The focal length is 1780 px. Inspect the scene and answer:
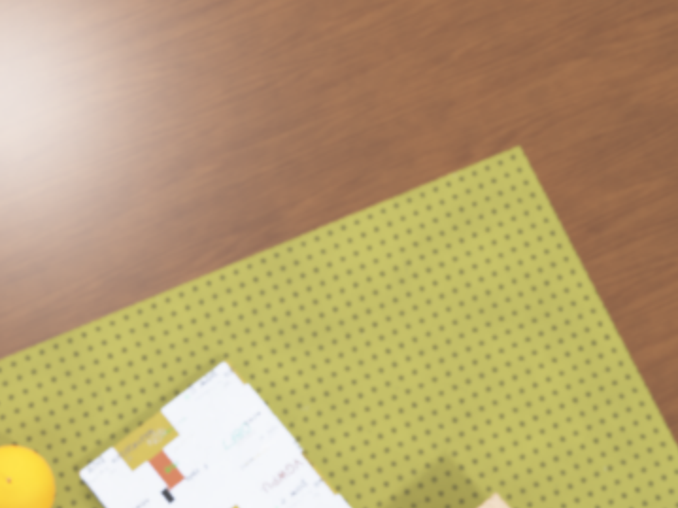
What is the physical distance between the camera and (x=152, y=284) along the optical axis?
7.859 feet

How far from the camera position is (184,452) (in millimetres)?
1380

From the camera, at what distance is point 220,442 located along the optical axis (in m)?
1.386

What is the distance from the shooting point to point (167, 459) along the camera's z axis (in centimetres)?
137.7

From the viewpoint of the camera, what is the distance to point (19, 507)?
51.49 inches

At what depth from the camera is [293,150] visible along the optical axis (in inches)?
97.74

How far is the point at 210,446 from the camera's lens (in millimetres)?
1384
